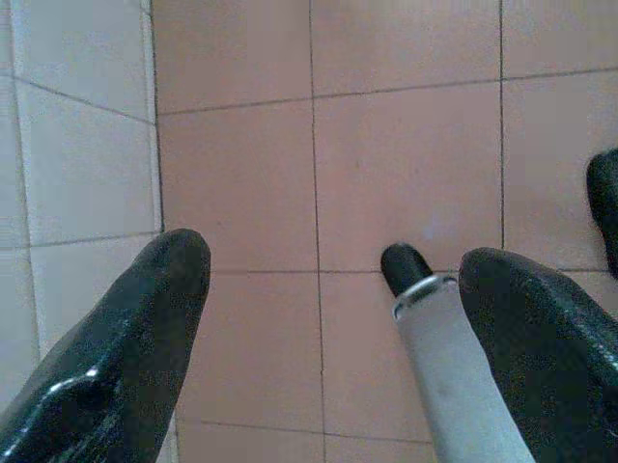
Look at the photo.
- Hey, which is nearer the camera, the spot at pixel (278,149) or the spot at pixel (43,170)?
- the spot at pixel (43,170)
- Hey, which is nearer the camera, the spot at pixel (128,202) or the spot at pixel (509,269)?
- the spot at pixel (509,269)
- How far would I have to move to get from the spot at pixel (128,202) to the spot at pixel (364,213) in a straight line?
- about 37.9 cm
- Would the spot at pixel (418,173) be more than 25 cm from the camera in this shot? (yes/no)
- yes
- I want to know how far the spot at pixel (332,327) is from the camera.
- about 67.2 cm
